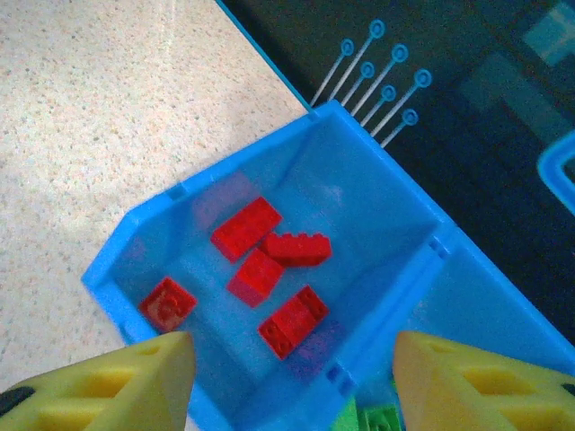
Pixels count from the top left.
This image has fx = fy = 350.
distance from camera to point [446, 223] (mm)? Number only.
291

I'm checking: point [368, 118] further than 800 millimetres from the camera? Answer yes or no.
No

Need the farther of the tray at [234, 184] and point [65, 166] from the camera.
point [65, 166]

Estimate the real-world distance between the tray at [234, 184] and point [446, 223]. Give it in mm. Number only.
176

